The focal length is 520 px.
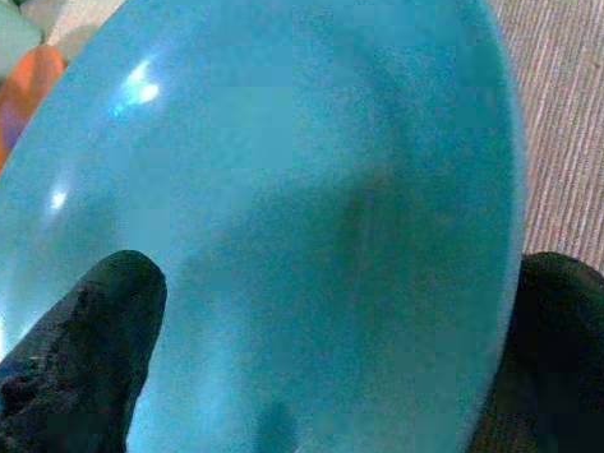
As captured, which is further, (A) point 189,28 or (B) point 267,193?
(A) point 189,28

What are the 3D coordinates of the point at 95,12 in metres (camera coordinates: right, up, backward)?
(-0.138, 0.143, -0.340)

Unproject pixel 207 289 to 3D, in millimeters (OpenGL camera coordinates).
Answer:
(-27, -18, -145)

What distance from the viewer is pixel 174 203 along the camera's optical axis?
171 mm

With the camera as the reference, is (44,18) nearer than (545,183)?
No

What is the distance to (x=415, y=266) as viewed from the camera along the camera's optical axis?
0.319ft

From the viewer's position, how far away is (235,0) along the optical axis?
178 mm

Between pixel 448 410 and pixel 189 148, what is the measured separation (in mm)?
128

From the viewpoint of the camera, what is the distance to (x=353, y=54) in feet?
0.427

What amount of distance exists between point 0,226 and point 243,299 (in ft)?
0.485

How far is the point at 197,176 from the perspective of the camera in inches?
6.59

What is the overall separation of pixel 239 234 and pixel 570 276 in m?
0.088

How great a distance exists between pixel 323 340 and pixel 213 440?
38 millimetres

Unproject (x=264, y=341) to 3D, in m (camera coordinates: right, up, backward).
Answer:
(-0.009, -0.028, -0.125)

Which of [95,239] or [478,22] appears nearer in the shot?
[478,22]

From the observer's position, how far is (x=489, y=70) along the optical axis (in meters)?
0.082

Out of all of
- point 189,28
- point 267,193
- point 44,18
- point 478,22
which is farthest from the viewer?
point 44,18

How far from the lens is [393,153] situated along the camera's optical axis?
114 mm

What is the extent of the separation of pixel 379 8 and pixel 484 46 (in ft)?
0.149

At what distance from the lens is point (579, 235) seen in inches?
4.17

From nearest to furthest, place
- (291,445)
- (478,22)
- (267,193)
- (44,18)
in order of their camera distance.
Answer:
(478,22) → (291,445) → (267,193) → (44,18)

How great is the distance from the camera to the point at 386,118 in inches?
4.64

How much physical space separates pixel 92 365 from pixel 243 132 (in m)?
0.102
